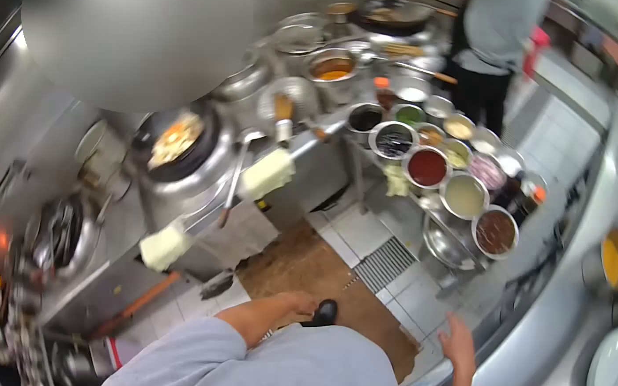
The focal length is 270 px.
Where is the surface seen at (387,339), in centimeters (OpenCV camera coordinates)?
(43.6, 81.2, 129.3)

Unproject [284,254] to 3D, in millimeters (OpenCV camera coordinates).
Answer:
(-162, 406, 1750)

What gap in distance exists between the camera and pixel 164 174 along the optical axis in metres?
1.073

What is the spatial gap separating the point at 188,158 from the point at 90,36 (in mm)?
1294

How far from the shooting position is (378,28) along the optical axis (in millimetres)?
1392

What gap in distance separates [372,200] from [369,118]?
0.640 meters

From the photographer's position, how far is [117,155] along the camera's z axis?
4.282ft

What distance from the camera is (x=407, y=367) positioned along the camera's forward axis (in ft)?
3.972

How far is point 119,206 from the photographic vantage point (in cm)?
117.7

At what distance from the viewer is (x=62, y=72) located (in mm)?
1074

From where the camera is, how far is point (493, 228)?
0.659m

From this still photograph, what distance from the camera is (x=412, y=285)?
141.3 centimetres

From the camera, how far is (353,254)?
162.4 centimetres

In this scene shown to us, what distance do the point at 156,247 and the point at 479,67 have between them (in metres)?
1.589

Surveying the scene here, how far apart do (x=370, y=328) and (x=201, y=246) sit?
3.269 feet

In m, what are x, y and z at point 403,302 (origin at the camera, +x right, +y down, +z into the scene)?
(0.552, 0.640, 1.414)

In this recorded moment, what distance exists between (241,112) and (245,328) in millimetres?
1099

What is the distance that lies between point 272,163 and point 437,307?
1.208 meters
